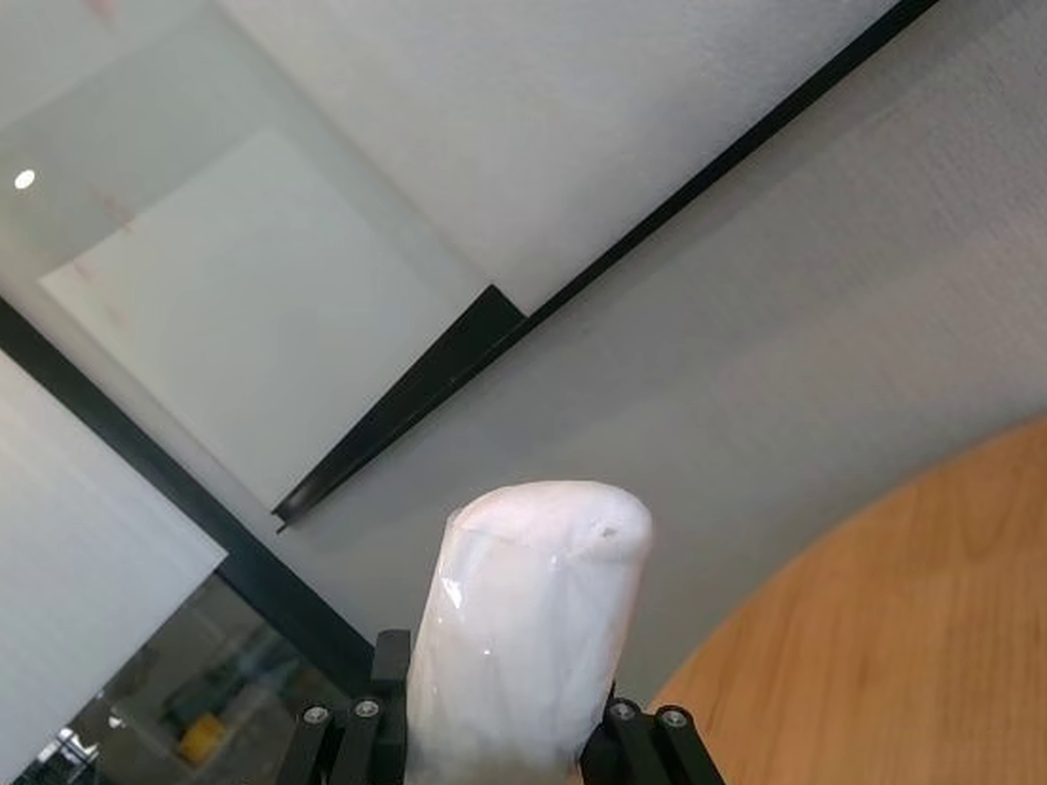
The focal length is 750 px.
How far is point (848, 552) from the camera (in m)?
0.498
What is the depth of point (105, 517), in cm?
213.8
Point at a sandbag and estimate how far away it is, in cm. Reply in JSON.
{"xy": [525, 609], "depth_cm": 12.9}
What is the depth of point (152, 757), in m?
2.349
